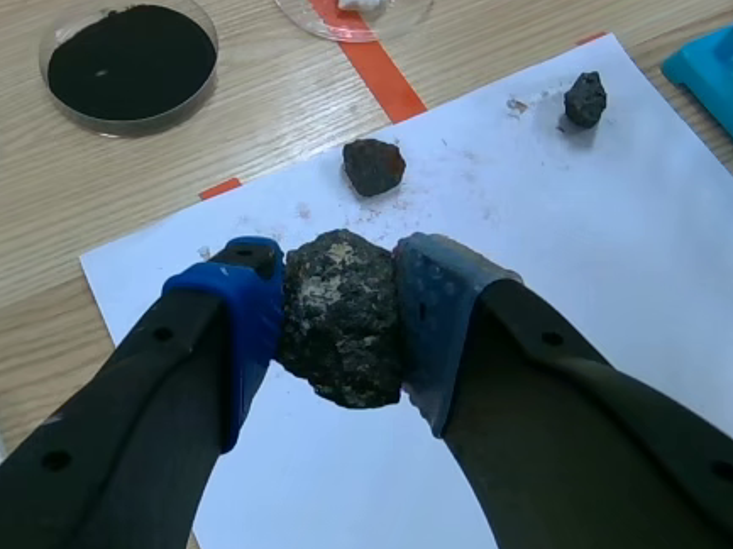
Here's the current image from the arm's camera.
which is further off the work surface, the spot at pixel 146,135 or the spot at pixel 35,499 spot at pixel 35,499
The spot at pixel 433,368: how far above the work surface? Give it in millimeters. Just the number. 133
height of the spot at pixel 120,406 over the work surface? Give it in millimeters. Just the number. 171
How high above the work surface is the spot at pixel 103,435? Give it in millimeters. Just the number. 175
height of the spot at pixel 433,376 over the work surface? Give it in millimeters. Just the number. 132
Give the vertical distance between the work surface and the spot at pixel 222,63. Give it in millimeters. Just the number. 0
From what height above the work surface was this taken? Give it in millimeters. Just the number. 259
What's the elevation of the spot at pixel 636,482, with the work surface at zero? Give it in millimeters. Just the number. 178
